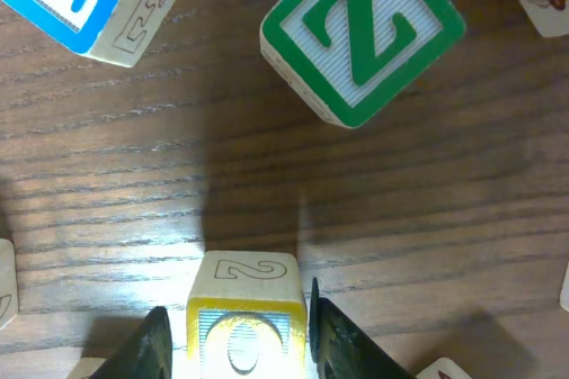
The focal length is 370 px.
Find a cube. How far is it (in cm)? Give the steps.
Location: (245, 304)
Edge pixels: (187, 317), (305, 321)
Size in pixels = sqrt((305 - 187)^2 + (321 - 317)^2) = 118 px
Actual size ≈ 2.9 cm
Distance = focal length * actual size / size in pixels = 370 * 2.9 / 118 = 9.1 cm
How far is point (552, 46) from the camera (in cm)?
9.7
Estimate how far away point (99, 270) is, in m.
0.12
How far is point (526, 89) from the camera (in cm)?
10.0
